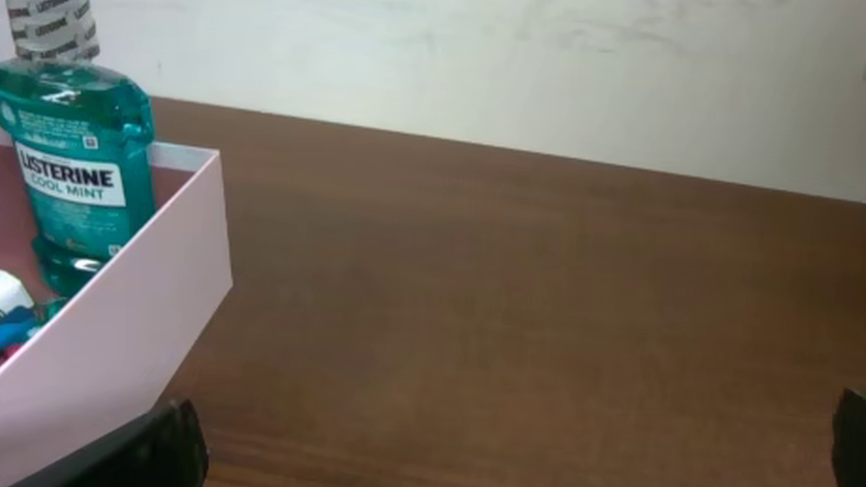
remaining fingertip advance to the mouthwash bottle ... 0.203 m
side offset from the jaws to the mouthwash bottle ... left 0.200 m
